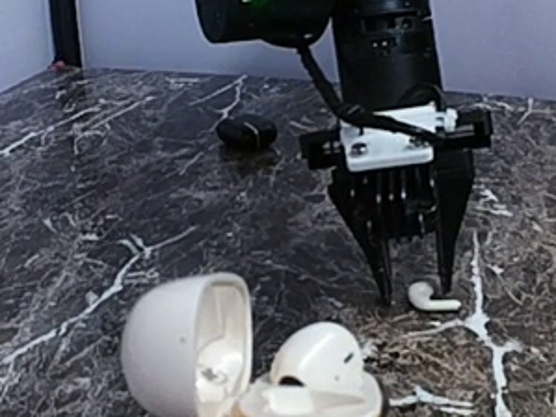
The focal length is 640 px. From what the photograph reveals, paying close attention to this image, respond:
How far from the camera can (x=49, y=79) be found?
31.40 inches

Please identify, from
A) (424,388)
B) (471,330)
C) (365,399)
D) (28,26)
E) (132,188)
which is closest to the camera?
(365,399)

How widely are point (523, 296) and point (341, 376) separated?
0.294m

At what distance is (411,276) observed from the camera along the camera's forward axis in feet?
1.263

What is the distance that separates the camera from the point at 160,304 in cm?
8.4

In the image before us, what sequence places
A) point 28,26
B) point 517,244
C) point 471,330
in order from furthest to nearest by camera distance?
point 28,26 → point 517,244 → point 471,330

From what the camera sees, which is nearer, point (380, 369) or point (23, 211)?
point (380, 369)

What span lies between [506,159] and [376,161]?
1.029 ft

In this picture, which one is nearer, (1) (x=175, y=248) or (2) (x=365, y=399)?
(2) (x=365, y=399)

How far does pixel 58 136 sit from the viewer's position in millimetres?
616

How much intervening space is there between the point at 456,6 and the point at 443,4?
0.016 m

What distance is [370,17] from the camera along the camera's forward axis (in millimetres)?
319

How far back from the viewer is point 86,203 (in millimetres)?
486

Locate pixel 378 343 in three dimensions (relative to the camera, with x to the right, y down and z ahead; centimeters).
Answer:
(5.3, 7.3, 33.5)

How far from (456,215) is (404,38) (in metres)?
0.097

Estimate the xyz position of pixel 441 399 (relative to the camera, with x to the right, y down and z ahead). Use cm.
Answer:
(7.8, 9.4, 29.5)

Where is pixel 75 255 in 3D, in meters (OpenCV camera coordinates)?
(-0.138, 0.034, 0.421)

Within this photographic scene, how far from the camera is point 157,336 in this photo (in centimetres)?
8.1

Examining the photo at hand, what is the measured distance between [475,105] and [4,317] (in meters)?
0.513

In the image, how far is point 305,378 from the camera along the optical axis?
100mm

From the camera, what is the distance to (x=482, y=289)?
1.219ft

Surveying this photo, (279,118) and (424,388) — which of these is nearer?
(424,388)

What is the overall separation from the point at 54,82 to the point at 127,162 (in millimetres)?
305
